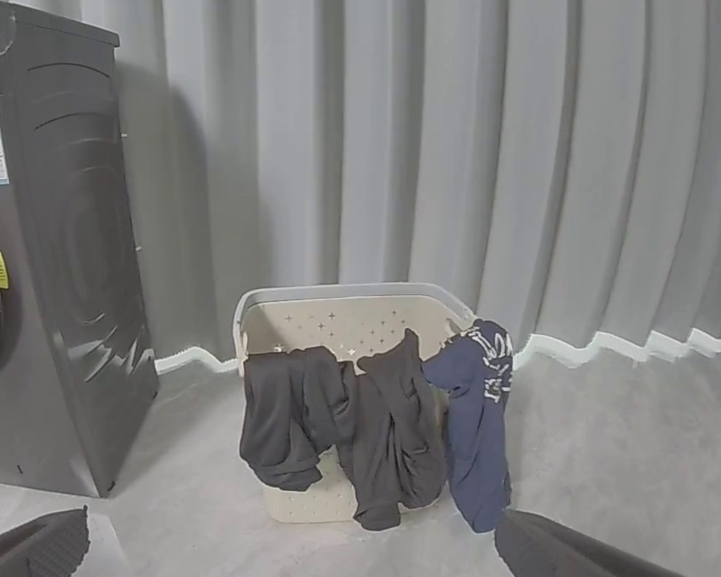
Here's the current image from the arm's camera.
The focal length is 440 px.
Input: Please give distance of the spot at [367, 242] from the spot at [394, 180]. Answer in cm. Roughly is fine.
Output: ~16 cm
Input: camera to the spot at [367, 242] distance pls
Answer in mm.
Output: ~1071 mm
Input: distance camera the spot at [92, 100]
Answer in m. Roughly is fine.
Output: ~0.64 m
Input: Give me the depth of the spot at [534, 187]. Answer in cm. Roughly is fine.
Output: ~107 cm
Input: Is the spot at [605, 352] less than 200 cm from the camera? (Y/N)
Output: Y
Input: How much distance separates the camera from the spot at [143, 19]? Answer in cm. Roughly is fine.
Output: ~81 cm
